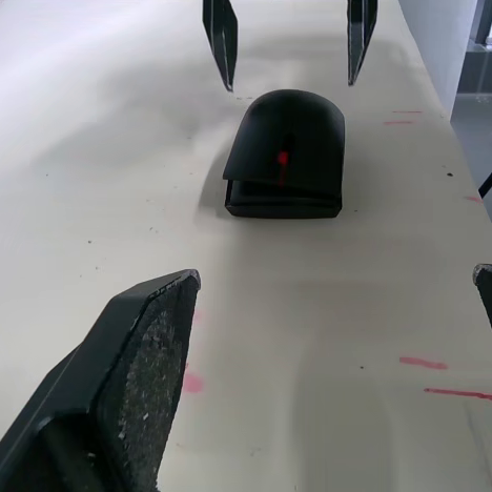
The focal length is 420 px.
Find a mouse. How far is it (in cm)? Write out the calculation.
Position in the image: (283, 171)
Edge pixels: (230, 151), (344, 156)
Apparent size = √((344 − 230)² + (156 − 151)²) = 114 px
Physical size ≈ 6.1 cm
Distance from the camera = focal length × physical size ÷ apparent size = 420 × 6.1 ÷ 114 = 22.5 cm
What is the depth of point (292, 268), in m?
0.196
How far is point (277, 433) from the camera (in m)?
0.135
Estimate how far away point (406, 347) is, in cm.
15.8
